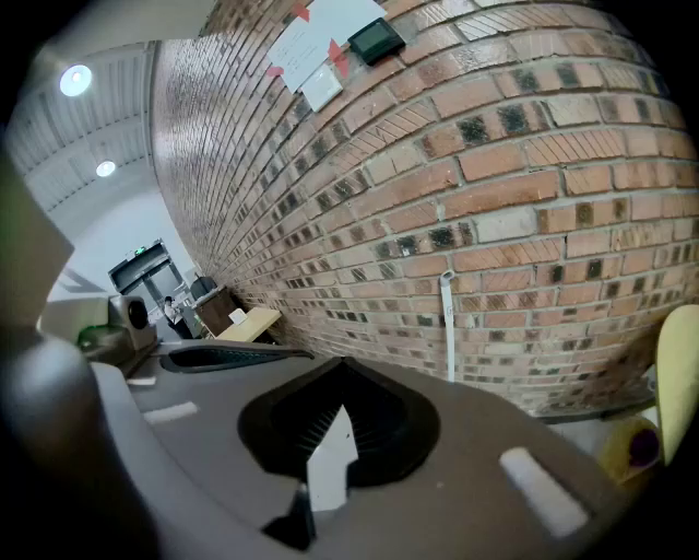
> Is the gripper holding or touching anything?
I can't see it clearly holding anything.
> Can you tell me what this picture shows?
A fisheye view past a grey device with a black recessed part towards a brick wall, with a white room, round ceiling lights and a doorway in the background.
> Which is closer to where the photo was taken from, the point at pixel (449, 323) or pixel (328, 140)?
pixel (328, 140)
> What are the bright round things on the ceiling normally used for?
Lighting the room
